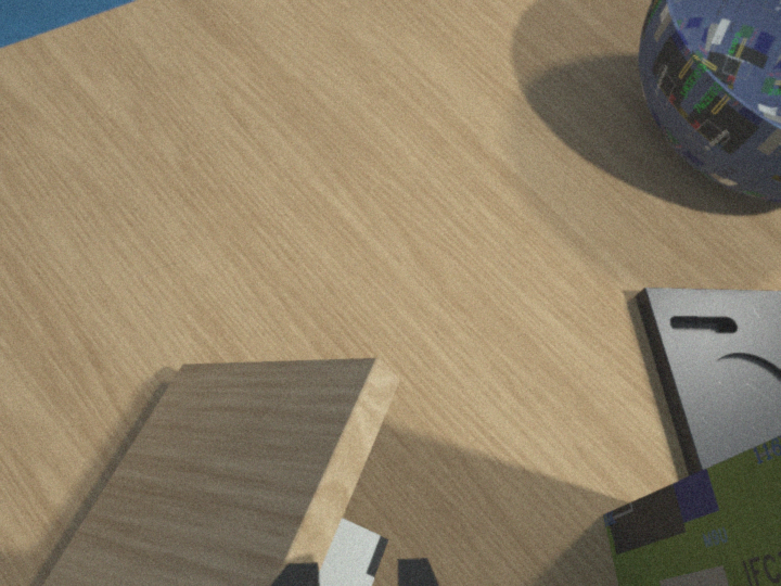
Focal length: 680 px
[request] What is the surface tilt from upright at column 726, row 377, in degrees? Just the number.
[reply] 90
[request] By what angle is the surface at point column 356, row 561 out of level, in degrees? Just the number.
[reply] 0
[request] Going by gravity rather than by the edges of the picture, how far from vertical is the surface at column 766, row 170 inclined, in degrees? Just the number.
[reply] 12
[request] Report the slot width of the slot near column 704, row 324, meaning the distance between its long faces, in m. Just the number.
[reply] 0.01
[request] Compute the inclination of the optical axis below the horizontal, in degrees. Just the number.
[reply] 58
